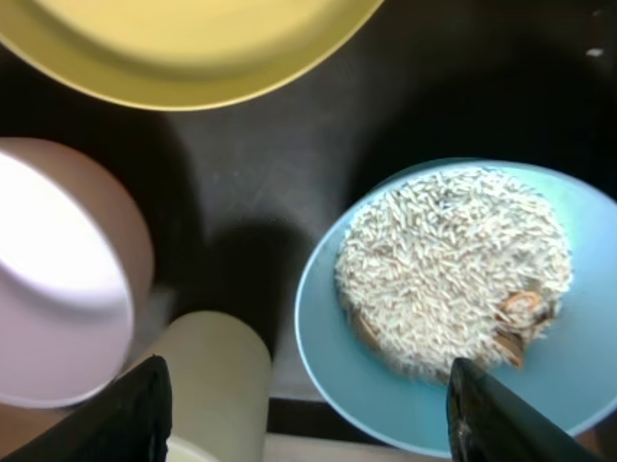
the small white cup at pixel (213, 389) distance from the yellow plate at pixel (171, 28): 5.4 inches
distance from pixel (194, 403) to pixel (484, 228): 5.0 inches
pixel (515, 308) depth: 7.6 inches
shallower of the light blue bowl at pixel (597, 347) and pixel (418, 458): the light blue bowl at pixel (597, 347)
